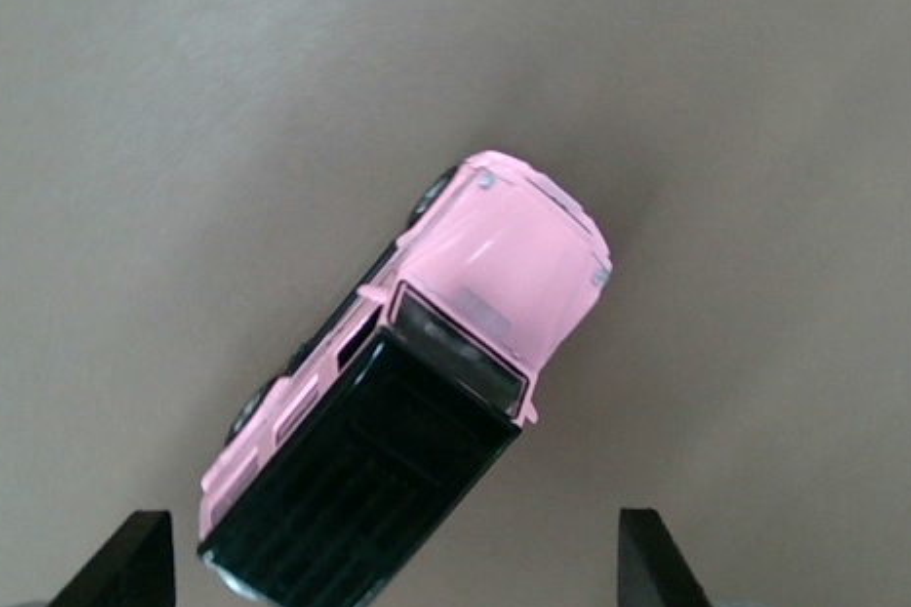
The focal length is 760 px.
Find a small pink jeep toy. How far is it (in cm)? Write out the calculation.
Pixel: (350, 457)
Edge pixels: (237, 592), (570, 200)
Apparent size = √((570 − 237)² + (592 − 200)²) = 514 px
Real size ≈ 12.8 cm
Depth = focal length × real size / apparent size = 760 × 12.8 / 514 = 18.9 cm
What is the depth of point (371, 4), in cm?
20.2
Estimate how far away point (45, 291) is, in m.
0.206
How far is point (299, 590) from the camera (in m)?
0.180
